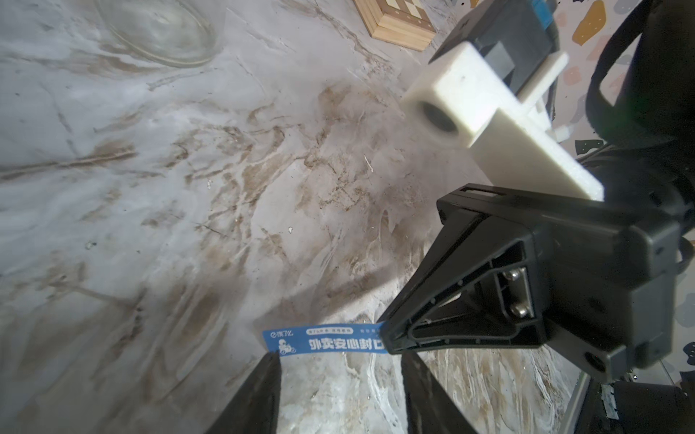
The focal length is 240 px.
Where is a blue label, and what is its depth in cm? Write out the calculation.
Location: (329, 338)
Opposite edges: (265, 340), (380, 338)
Span in the image = √((380 - 265)² + (340 - 338)²) = 115 px
Physical span ≈ 6.1 cm
Depth = focal length · physical span / span in the image = 240 · 6.1 / 115 = 12.7 cm
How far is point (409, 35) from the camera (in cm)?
35.8
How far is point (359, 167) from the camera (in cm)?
23.2
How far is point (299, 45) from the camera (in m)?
0.249
